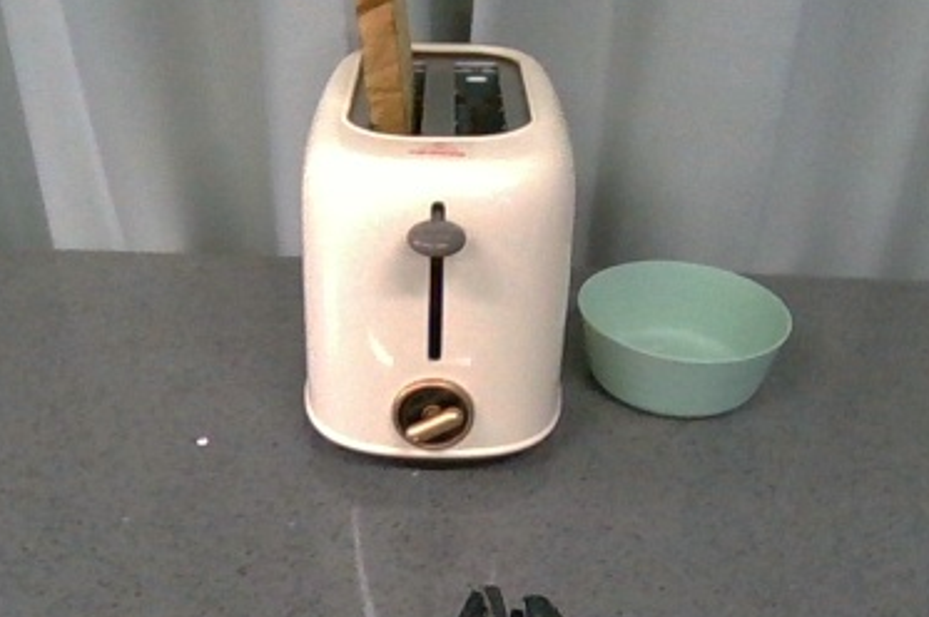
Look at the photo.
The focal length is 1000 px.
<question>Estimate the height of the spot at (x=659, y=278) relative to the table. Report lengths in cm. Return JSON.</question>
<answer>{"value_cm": 4.0}</answer>
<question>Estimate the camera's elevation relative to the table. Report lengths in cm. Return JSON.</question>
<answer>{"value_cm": 30.6}</answer>
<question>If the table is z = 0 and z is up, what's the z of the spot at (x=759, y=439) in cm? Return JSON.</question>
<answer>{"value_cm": 0.0}</answer>
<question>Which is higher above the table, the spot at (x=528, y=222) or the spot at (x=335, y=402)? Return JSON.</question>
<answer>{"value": "spot at (x=528, y=222)"}</answer>
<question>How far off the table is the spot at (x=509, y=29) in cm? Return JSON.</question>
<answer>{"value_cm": 17.3}</answer>
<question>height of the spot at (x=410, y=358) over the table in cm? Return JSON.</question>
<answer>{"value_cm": 7.6}</answer>
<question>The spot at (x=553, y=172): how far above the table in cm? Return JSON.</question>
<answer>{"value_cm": 15.9}</answer>
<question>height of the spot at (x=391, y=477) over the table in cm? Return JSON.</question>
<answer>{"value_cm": 0.0}</answer>
